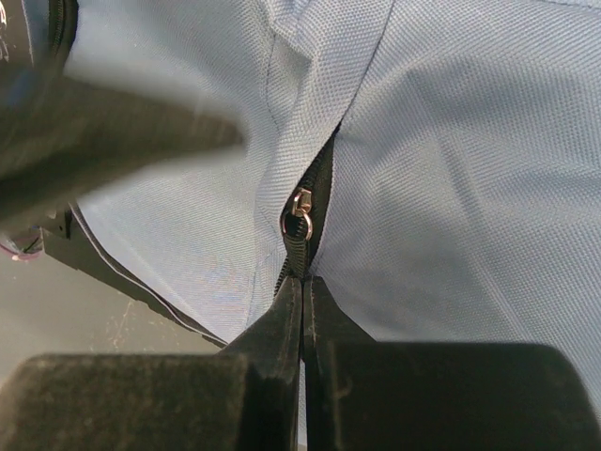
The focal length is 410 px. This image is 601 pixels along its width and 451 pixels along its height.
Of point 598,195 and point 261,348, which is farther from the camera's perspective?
point 598,195

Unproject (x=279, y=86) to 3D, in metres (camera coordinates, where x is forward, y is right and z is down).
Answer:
(0.152, -0.008, -0.051)

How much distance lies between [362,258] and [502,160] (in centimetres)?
6.2

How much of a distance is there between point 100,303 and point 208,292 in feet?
1.173

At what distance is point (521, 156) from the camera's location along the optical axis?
122mm

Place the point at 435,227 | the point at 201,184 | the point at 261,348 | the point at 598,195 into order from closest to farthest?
1. the point at 261,348
2. the point at 598,195
3. the point at 435,227
4. the point at 201,184

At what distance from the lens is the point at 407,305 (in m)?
0.160

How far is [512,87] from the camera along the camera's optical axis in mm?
115

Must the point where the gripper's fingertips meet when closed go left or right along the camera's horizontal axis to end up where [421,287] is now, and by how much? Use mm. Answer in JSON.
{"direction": "right", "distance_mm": 50}

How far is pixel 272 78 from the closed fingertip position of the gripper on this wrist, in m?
0.074

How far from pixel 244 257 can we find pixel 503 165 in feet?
0.437

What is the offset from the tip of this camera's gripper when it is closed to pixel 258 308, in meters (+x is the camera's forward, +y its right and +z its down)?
(0.076, -0.019, 0.027)

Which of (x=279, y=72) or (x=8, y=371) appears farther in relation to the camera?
(x=8, y=371)

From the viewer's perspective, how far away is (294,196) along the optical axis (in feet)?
0.494

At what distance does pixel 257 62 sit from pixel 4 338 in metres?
0.788

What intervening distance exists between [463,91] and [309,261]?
8.1 centimetres

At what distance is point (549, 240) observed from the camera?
12.3 centimetres

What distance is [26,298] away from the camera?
623mm

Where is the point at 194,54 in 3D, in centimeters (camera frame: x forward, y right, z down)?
(17.3, -4.5, -7.2)

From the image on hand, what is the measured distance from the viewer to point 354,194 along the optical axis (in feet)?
0.488

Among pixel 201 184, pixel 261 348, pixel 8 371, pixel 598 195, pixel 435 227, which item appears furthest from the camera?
pixel 8 371

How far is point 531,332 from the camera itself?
0.138 meters

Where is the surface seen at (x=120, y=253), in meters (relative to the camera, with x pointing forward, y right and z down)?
(0.284, -0.125, 0.019)

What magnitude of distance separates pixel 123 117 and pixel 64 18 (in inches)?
6.07

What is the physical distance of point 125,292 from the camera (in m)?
0.501

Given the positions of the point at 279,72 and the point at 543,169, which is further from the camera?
the point at 279,72

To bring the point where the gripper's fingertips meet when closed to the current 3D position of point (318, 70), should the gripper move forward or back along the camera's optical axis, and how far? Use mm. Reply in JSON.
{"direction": "back", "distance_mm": 20}
